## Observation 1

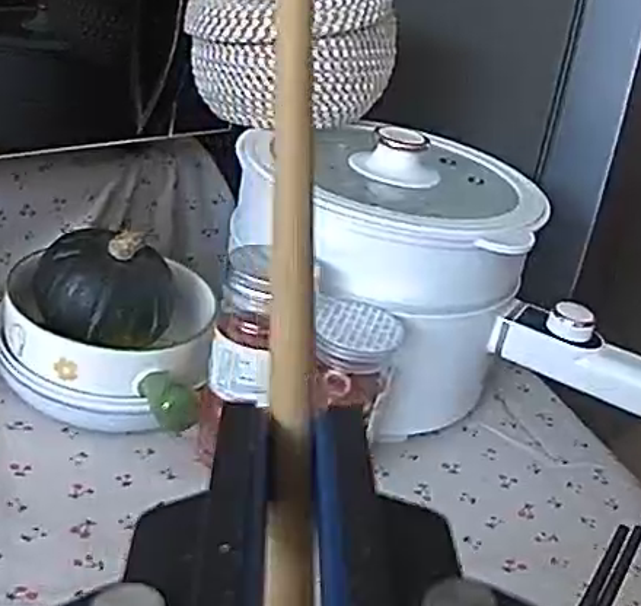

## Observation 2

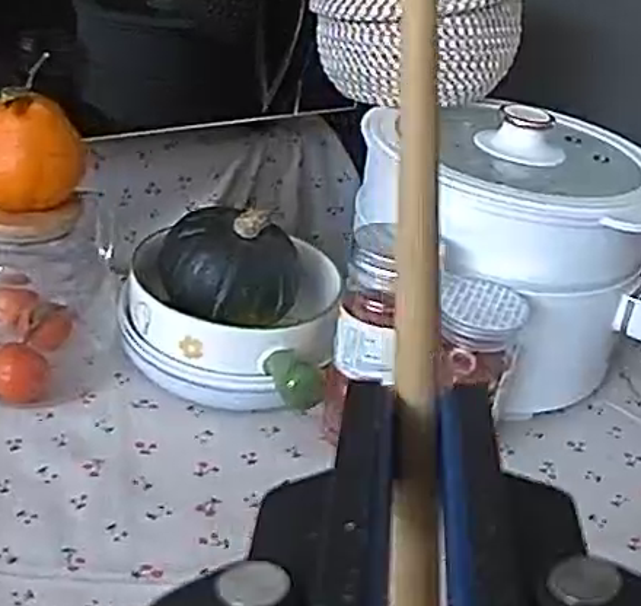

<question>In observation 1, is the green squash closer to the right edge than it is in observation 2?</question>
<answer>no</answer>
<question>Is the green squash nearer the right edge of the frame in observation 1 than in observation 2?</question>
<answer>no</answer>
